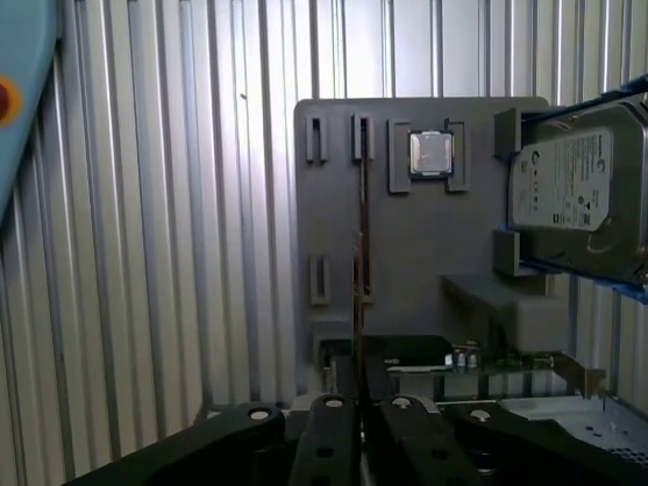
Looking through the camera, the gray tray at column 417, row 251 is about 37.3 cm away.
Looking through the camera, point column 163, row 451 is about 8.9 cm away.
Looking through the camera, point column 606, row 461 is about 8.4 cm away.
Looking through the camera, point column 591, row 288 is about 39.4 cm away.
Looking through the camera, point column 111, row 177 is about 36.3 cm away.
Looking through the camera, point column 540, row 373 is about 39.9 cm away.
